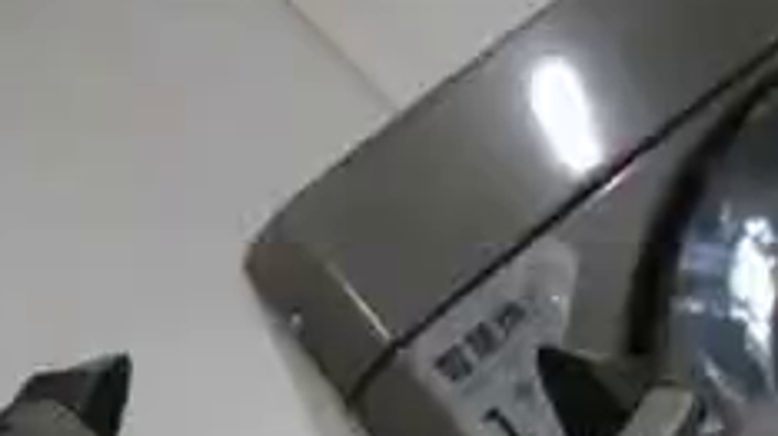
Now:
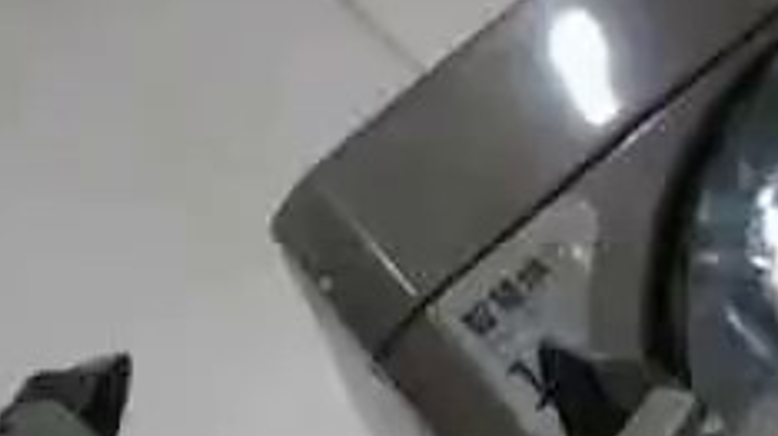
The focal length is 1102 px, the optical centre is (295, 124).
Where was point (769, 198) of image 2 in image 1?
[749, 248]
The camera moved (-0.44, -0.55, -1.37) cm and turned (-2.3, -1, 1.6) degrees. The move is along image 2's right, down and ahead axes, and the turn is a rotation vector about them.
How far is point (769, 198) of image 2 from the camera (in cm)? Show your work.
Same point in image 1: (749, 248)
Lens distortion: small
With the camera's turn undone = (749, 248) rotated by (2.3, 1, -1.6) degrees = (773, 191)
Disparity in y = 191 − 198 = -7 px, too small to triangulate
Depth by eye ≈ 67.5 cm
